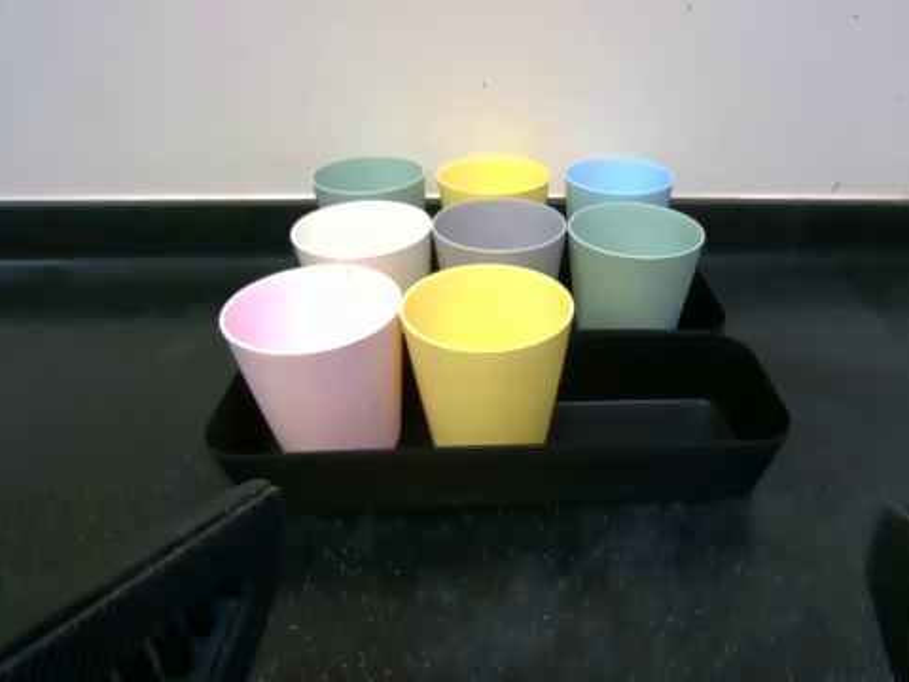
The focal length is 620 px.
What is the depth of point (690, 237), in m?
0.350
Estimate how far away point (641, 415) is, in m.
0.340
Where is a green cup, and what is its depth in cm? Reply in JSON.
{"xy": [637, 239], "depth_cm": 36.8}
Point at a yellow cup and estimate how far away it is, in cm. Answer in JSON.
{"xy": [485, 313], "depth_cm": 29.9}
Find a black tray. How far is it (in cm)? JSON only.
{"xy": [669, 423], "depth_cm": 33.5}
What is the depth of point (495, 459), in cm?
26.5
